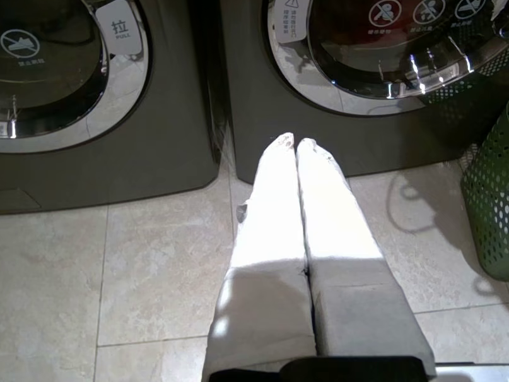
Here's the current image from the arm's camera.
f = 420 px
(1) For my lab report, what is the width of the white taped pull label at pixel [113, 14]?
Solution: 0.054 meters.
